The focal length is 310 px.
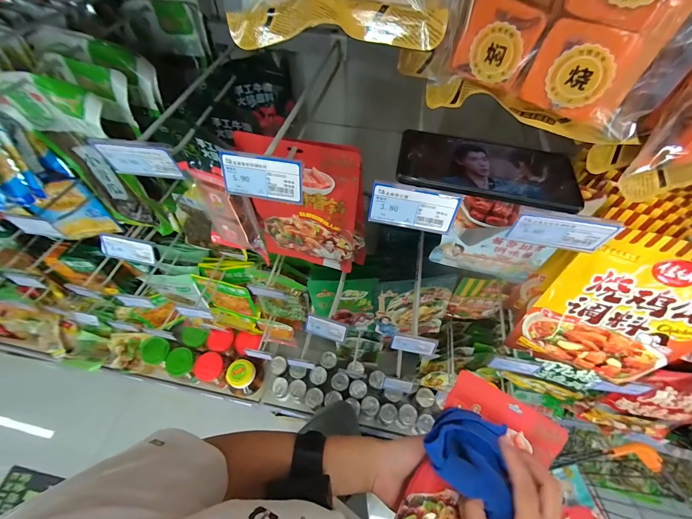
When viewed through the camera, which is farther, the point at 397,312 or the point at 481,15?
the point at 397,312

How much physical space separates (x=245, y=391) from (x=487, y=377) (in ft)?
2.843

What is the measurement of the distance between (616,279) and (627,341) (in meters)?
0.107

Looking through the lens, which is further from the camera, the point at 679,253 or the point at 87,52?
the point at 87,52

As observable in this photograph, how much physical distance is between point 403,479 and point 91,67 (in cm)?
68.9

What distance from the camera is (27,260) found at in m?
1.028

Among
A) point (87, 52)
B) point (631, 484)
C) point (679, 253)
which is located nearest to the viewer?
point (679, 253)

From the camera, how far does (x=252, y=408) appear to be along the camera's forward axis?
1.252 meters

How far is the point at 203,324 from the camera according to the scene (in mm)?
1063

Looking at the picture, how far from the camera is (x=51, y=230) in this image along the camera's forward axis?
21.03 inches

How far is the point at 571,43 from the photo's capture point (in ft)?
0.702

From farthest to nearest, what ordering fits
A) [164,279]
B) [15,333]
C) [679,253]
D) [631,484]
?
[15,333], [631,484], [164,279], [679,253]

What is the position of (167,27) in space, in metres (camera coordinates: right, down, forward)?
(-0.307, -0.399, 0.528)

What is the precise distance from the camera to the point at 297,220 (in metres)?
0.466

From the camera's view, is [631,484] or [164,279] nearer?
[164,279]

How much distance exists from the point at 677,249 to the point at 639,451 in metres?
0.542

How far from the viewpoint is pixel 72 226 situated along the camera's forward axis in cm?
71.3

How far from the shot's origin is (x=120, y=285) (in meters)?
1.039

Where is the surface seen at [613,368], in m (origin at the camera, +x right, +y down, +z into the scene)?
(0.377, 0.154, 0.433)

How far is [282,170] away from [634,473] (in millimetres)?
1561

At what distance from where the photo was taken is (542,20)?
21.7 centimetres

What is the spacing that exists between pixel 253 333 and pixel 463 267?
94.6 cm

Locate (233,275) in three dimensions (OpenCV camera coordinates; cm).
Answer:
(-31.0, 4.4, 84.8)
